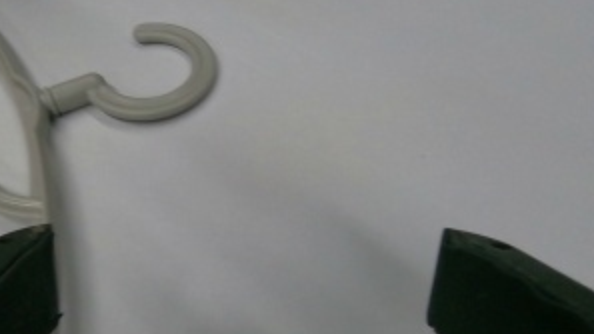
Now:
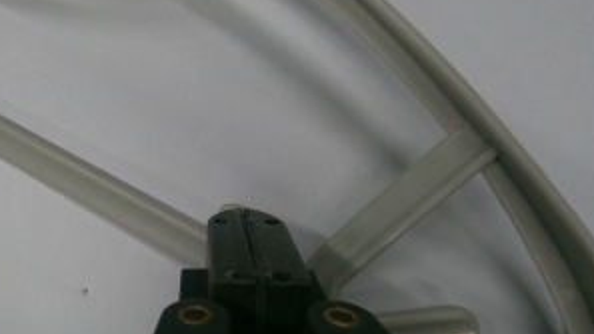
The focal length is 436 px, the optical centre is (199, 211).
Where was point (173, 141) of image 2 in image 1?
[288, 304]
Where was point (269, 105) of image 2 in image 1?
[372, 282]
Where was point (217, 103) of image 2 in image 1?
[326, 274]
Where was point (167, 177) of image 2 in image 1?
out of view
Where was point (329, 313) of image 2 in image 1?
on the gripper
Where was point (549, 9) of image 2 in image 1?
out of view
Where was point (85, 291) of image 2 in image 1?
out of view
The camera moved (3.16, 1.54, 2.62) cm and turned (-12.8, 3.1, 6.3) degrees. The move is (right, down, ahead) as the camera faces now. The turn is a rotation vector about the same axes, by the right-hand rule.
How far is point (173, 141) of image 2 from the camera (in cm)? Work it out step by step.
Same point in image 1: (288, 304)
Lens distortion: small
Corrected for the turn = (288, 304) rotated by (12.8, -3.1, -6.3) degrees = (266, 196)
Shift in x = 266 - 173 = 93 px
Pixels from centre = 266 - 199 = 67 px
Depth = (focal length * move right - pixels from centre * move ahead) / shift = (436 * 3.16 - 67 * 2.62) / 93 = (1377.76 - 175.54) / 93 = 1202.22 / 93 = 12.9 cm
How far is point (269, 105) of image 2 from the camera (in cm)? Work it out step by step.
Same point in image 1: (372, 282)
Lens distortion: small
Corrected for the turn = (372, 282) rotated by (12.8, -3.1, -6.3) degrees = (345, 166)
Shift in x = 345 - 269 = 76 px
Pixels from centre = 345 - 199 = 146 px
Depth = (focal length * move right - pixels from centre * move ahead) / shift = (436 * 3.16 - 146 * 2.62) / 76 = (1377.76 - 382.52) / 76 = 995.24 / 76 = 13.1 cm
